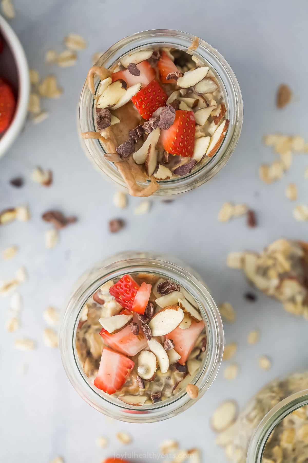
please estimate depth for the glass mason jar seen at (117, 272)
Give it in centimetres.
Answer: 30.4
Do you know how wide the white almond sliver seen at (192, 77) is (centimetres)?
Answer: 0.7
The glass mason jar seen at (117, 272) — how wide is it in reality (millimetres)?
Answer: 87
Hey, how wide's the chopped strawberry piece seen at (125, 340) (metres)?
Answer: 0.019
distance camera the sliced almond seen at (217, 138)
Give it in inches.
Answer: 11.5
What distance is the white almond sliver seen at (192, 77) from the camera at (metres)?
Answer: 0.295
